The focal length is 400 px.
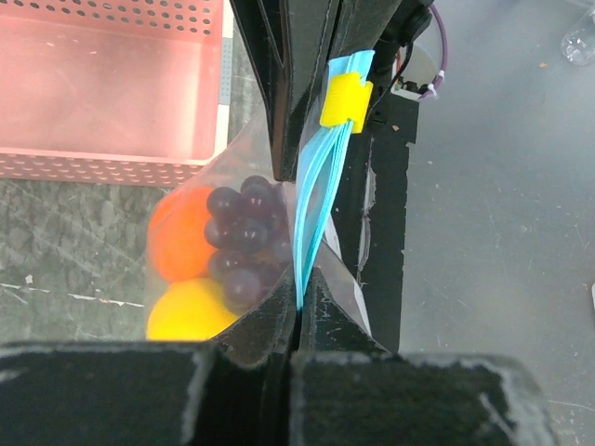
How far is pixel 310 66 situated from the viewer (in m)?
0.116

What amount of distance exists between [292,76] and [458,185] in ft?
1.468

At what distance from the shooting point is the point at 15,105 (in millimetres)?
434

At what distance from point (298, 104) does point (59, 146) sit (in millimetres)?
395

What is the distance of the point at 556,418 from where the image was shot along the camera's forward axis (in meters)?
0.444

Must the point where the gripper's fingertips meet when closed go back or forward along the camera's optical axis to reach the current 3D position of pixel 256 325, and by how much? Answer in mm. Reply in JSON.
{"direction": "back", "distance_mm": 60}

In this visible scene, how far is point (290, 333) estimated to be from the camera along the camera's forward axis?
8.6 cm

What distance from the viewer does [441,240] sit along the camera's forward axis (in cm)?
48.2

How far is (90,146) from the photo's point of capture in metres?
0.436

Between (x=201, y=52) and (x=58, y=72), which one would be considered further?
(x=201, y=52)

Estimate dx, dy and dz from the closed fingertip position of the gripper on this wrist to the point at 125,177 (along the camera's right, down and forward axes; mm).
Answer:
(-172, -63, 254)

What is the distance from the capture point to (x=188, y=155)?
45.4 cm

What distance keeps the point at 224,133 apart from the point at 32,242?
0.214 metres

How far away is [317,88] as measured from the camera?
12.1cm

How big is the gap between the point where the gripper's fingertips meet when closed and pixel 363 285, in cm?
30.7

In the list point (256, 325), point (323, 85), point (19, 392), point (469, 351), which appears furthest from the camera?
point (469, 351)

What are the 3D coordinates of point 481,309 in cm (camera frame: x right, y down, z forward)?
(22.0, 10.4, 46.6)

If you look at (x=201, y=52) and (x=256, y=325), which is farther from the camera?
(x=201, y=52)

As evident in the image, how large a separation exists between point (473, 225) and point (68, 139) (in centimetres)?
47.7

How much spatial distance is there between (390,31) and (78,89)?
13.72 inches

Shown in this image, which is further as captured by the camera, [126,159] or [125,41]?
[125,41]

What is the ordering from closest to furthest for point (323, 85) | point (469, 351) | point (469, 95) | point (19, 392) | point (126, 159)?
1. point (19, 392)
2. point (323, 85)
3. point (126, 159)
4. point (469, 351)
5. point (469, 95)

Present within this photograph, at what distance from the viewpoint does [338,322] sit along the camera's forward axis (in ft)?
0.295

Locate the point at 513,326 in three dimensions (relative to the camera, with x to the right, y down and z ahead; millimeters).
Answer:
(263, 126, 468)

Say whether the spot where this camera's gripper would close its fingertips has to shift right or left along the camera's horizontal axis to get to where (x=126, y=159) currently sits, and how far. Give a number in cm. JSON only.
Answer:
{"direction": "left", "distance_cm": 15.1}

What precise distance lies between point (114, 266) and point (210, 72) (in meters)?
0.251

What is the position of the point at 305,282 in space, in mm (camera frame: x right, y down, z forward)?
(3, 18, 119)
